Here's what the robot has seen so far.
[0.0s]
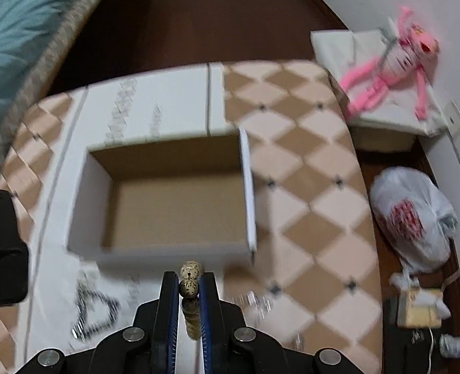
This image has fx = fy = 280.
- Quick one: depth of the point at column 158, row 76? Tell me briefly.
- About 43.0 cm.
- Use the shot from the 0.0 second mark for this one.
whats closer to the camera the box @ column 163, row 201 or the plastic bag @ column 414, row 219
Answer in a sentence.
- The nearer one is the box.
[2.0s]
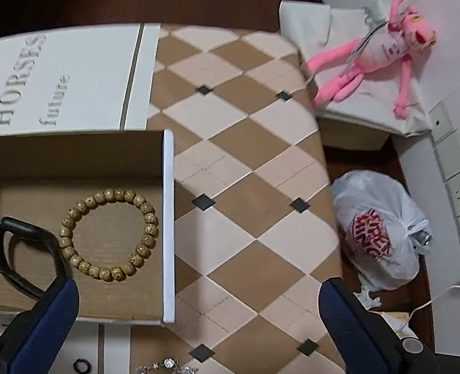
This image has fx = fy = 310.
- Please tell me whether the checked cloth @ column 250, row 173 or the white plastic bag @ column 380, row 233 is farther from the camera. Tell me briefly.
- The white plastic bag, I'd say.
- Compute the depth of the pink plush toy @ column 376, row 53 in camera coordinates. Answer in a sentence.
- The depth is 66.1 cm.
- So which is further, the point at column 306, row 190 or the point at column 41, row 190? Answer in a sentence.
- The point at column 306, row 190 sits farther back.
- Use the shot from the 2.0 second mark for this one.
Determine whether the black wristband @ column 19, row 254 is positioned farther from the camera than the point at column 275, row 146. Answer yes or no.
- No.
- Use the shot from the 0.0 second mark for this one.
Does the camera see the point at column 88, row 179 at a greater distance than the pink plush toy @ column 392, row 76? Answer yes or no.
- No.
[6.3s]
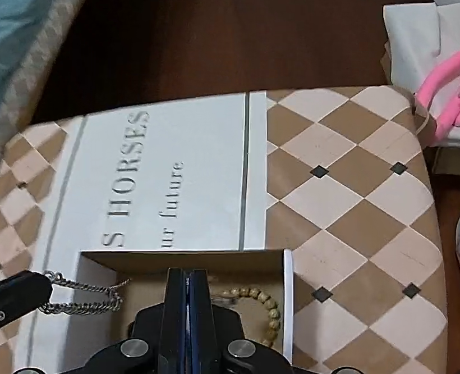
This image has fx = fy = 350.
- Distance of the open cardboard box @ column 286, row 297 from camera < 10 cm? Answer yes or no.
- No.
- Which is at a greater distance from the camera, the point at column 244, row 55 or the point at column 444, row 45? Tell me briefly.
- the point at column 244, row 55
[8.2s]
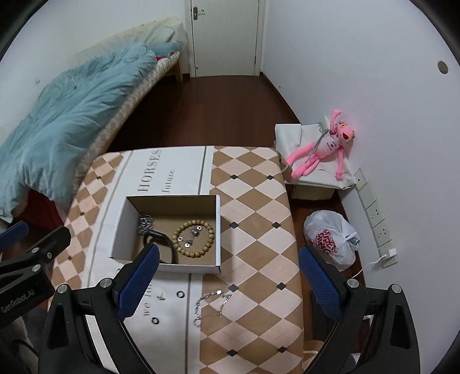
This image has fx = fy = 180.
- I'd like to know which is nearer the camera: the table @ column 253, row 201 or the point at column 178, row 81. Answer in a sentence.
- The nearer one is the table @ column 253, row 201.
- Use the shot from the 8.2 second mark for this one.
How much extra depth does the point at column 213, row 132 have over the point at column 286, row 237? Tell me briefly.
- 89.5 cm farther.
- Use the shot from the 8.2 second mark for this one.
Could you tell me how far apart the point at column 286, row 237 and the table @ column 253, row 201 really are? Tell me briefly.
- About 10.1 cm apart.
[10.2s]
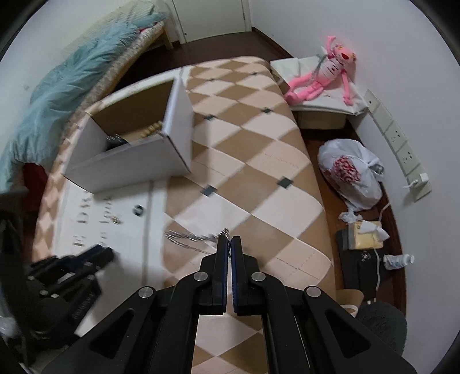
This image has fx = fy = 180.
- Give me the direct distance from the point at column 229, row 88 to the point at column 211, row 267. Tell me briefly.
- Straight line: 28.9 cm.
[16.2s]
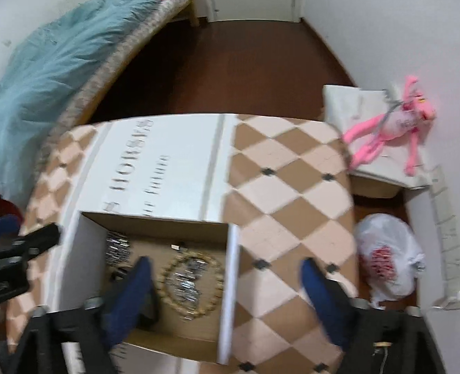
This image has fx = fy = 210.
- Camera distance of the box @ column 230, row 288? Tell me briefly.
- Somewhere near 15.0 cm.
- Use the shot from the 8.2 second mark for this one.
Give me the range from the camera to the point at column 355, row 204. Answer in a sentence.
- It's 68.1 cm away.
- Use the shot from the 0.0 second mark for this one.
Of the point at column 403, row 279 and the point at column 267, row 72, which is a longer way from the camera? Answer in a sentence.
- The point at column 403, row 279 is the farther one.
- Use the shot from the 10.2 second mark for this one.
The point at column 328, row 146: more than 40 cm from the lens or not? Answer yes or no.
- Yes.
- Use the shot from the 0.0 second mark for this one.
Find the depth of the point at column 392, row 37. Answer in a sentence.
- I'd estimate 69.8 cm.
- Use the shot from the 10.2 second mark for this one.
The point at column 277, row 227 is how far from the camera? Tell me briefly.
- Somewhere near 16.9 cm.
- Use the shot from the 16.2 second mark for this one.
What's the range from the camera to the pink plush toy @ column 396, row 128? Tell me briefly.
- Somewhere near 52.7 cm.
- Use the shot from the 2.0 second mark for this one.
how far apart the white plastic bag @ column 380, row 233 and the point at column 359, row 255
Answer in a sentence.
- The distance is about 9.3 cm.
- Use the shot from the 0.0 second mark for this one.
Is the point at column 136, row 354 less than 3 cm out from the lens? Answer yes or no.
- No.
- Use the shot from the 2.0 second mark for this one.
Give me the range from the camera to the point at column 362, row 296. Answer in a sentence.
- That's 66.8 cm.
